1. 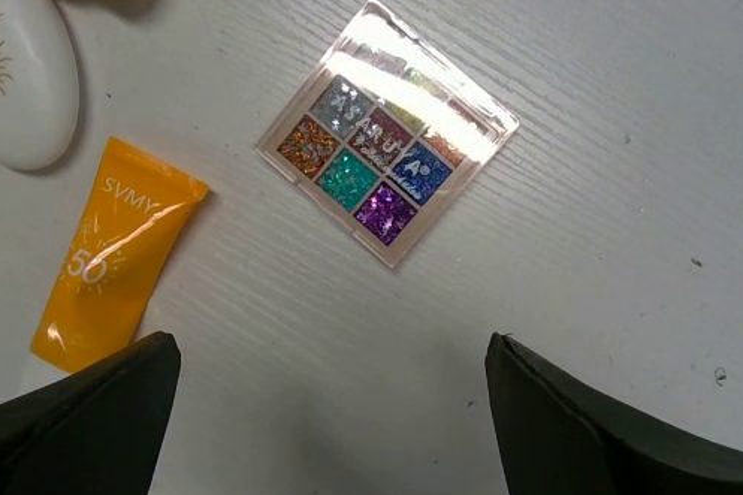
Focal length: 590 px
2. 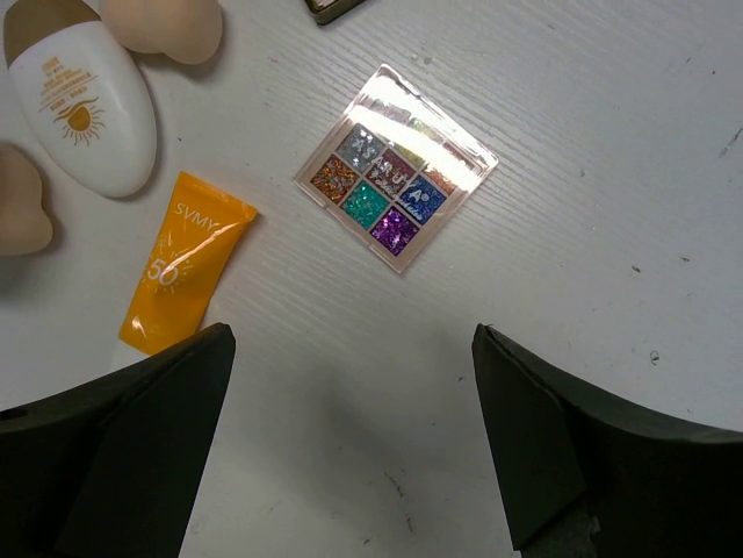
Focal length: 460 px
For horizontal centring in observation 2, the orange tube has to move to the right.
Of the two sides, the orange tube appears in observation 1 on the left.
